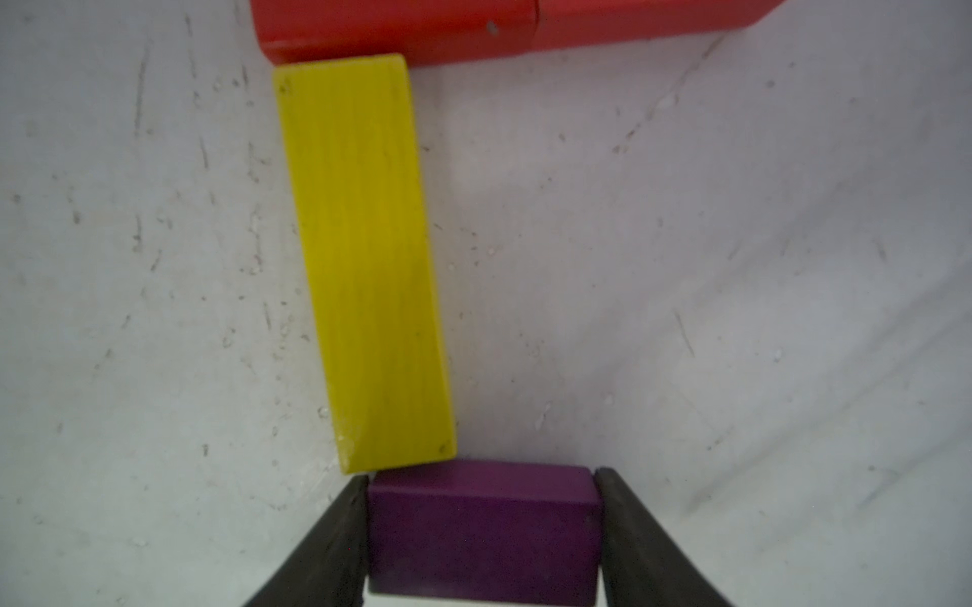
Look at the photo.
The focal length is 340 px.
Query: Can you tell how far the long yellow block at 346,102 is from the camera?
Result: 0.076 m
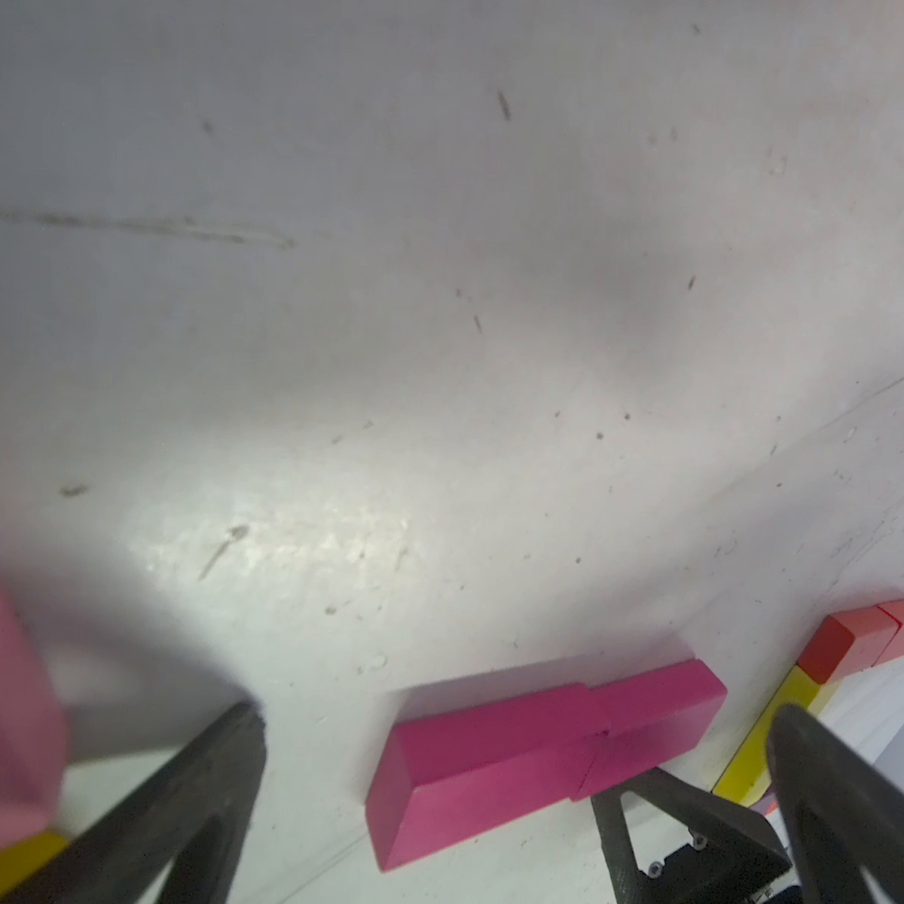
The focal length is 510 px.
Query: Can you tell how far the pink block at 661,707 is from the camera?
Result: 0.159 m
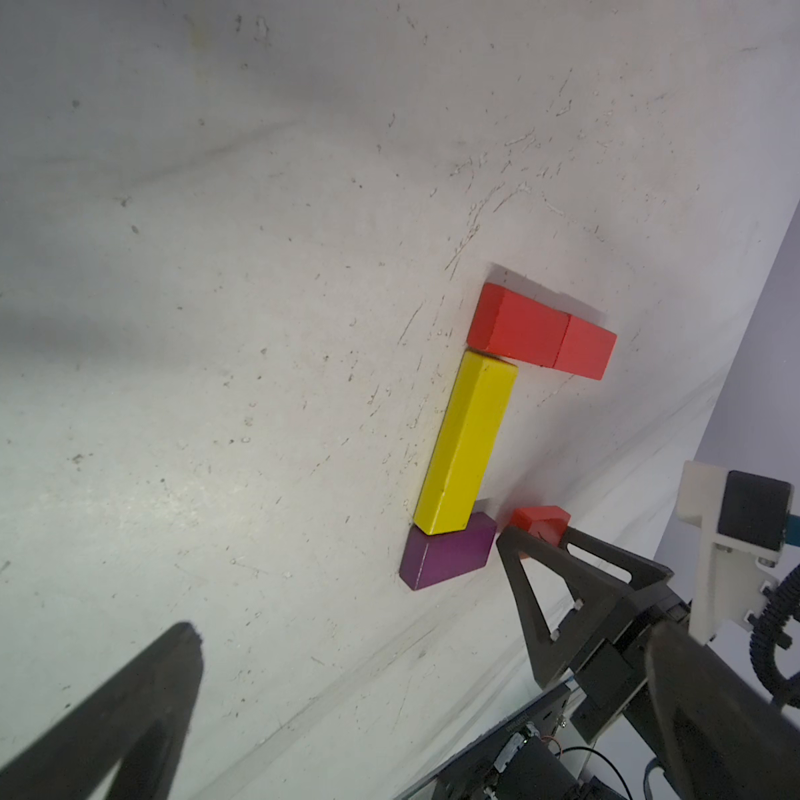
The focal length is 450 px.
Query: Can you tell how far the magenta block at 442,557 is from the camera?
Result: 0.242 m
